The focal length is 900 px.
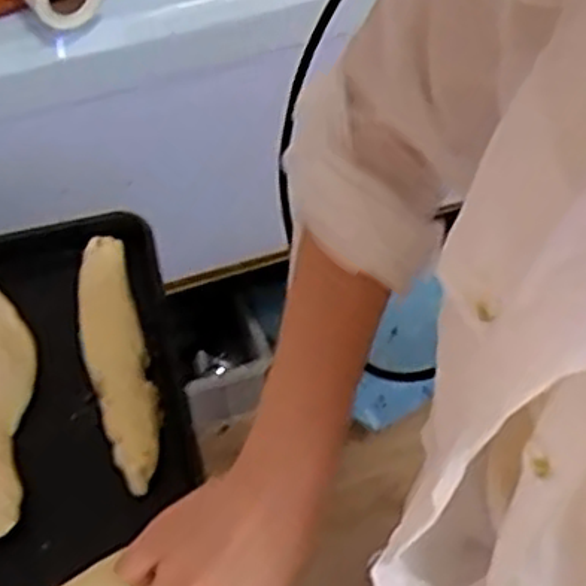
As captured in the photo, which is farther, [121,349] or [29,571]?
[121,349]

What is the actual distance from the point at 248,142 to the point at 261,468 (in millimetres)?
645

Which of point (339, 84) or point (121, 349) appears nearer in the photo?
point (339, 84)

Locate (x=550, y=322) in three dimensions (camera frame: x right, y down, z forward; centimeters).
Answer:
(6.4, 0.7, 22.5)

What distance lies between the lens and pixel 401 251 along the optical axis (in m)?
0.452

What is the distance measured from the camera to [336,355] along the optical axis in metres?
0.454

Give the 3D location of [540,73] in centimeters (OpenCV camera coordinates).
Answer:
(7.6, -6.8, 27.6)

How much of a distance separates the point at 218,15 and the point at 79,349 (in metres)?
0.387

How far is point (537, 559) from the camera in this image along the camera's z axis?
27.8cm

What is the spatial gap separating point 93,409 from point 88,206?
35.7cm

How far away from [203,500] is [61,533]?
0.628ft

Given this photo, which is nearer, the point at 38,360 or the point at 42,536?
the point at 42,536

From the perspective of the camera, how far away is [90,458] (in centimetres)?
63.0

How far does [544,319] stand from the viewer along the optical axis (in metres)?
0.227

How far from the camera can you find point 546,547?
10.81 inches

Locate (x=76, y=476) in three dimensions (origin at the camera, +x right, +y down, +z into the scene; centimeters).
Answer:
(-14.9, 12.6, 62.2)

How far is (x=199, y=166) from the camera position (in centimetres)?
102.3

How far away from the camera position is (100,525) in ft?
1.988

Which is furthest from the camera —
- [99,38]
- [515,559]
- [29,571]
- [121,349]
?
[99,38]

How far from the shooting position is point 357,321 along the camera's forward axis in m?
0.461

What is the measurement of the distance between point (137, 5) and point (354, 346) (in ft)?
1.649

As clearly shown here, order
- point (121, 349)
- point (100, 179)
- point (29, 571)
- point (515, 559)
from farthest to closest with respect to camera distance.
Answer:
point (100, 179) > point (121, 349) > point (29, 571) > point (515, 559)
